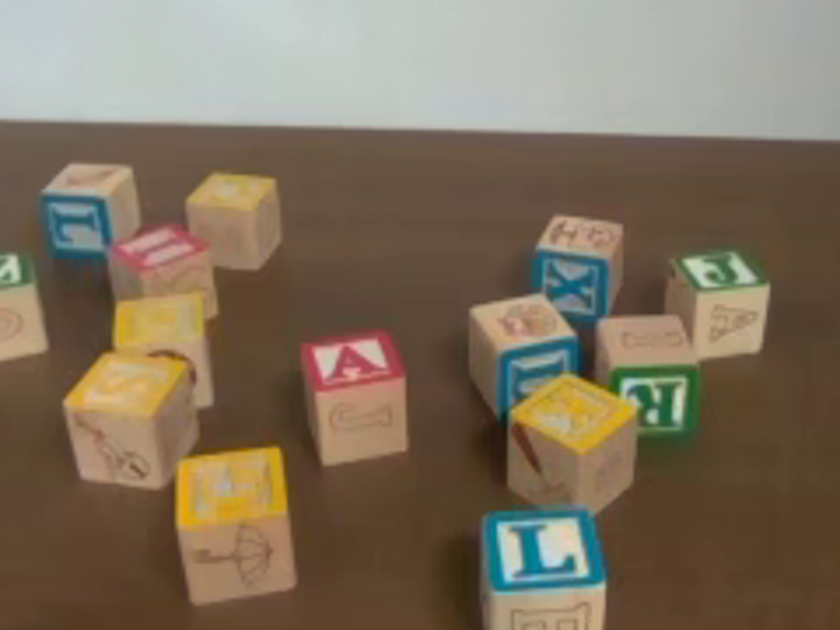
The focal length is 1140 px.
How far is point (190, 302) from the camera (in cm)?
40.1
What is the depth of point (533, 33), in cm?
60.3
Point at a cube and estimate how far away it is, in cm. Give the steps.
Location: (355, 386)
Edges: (348, 337), (366, 458)
Size in the image = √((366 - 348)² + (458 - 337)²) = 122 px
Actual size ≈ 4.1 cm
Depth = focal length · actual size / size in the image = 1140 · 4.1 / 122 = 38.3 cm
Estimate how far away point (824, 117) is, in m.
0.624
